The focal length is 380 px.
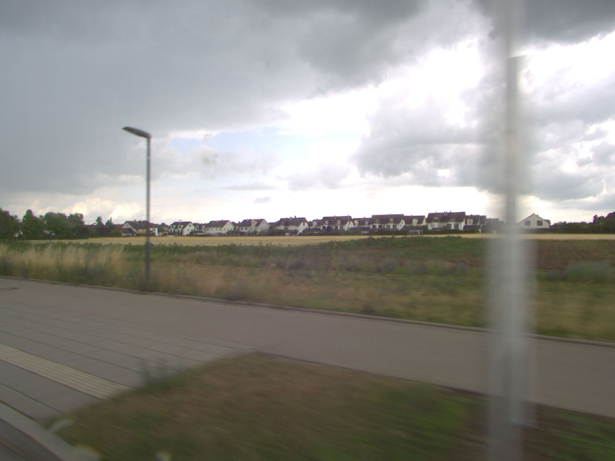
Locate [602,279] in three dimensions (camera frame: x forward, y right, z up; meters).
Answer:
(13.51, 10.38, -1.66)

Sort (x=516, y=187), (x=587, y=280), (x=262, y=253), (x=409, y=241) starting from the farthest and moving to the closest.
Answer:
(x=409, y=241), (x=262, y=253), (x=587, y=280), (x=516, y=187)

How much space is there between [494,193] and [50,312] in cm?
803

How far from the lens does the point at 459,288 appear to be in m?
11.2

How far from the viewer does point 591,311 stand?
26.4ft

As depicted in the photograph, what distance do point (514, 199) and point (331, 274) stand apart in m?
15.0

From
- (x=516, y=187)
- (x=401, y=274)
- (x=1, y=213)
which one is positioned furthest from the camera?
(x=1, y=213)

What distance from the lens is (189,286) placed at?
9.86 m

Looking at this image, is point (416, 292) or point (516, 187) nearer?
point (516, 187)

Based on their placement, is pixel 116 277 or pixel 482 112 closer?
pixel 482 112

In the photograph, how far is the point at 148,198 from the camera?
1028 cm

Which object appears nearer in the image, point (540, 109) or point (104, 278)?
point (540, 109)

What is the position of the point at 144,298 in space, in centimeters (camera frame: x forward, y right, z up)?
(919, -397, -159)

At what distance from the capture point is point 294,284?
1273cm

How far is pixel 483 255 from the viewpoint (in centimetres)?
3203

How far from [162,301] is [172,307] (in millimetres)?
920

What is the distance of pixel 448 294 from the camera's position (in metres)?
10.7

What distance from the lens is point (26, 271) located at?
45.8 feet

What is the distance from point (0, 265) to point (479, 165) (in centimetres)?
1900

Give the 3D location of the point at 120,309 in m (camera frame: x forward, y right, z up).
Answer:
(7.56, -3.75, -1.53)

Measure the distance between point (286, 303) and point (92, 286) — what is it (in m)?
7.09

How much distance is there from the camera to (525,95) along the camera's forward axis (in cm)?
185

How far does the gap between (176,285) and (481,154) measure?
29.9 feet
